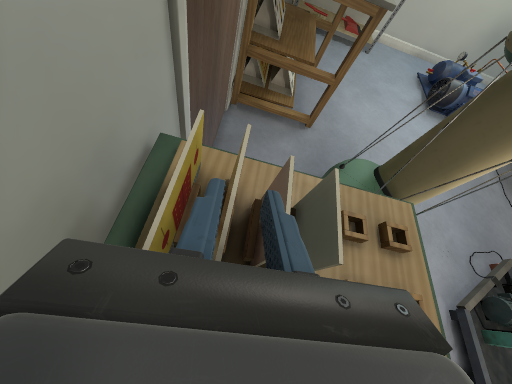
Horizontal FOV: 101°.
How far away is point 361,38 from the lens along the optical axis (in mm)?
1081

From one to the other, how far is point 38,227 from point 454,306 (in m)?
1.84

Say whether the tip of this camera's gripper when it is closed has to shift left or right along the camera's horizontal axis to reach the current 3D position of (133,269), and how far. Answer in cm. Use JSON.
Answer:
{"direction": "left", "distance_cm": 2.2}

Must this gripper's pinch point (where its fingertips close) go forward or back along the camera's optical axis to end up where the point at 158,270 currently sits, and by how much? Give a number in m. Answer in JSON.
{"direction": "back", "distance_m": 0.096}

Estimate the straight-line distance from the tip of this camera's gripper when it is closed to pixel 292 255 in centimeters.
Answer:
6.9

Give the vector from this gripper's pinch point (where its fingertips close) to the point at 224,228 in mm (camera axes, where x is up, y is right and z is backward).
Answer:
(-25, -15, -12)

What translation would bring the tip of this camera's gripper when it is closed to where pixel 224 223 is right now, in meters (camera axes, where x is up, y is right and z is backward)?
(-0.022, -0.016, -0.014)

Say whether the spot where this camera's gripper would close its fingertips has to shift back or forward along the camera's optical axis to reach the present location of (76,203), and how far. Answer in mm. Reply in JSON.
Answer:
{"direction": "forward", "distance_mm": 60}

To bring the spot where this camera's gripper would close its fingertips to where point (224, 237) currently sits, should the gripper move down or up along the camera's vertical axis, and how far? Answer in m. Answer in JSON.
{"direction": "down", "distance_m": 0.032}

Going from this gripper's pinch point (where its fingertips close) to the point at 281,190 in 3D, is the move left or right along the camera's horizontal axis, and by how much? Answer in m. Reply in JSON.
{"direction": "right", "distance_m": 0.035}

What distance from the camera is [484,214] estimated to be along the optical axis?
5.530 feet

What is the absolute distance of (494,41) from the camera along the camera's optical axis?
2.52m

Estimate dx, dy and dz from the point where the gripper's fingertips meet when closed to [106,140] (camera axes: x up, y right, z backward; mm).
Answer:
(60, -157, -82)

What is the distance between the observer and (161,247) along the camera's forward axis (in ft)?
0.61

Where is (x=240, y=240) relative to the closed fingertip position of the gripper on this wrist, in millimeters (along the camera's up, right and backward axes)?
(-61, -11, -128)

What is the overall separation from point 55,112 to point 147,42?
165 mm

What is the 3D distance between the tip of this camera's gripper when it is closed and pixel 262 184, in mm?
178

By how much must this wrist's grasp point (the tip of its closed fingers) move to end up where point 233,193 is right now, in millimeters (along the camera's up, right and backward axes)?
(2, -10, -28)

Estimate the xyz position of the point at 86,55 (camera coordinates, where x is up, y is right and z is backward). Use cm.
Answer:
(11.5, -14.3, -17.8)

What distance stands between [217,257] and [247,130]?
12.9cm
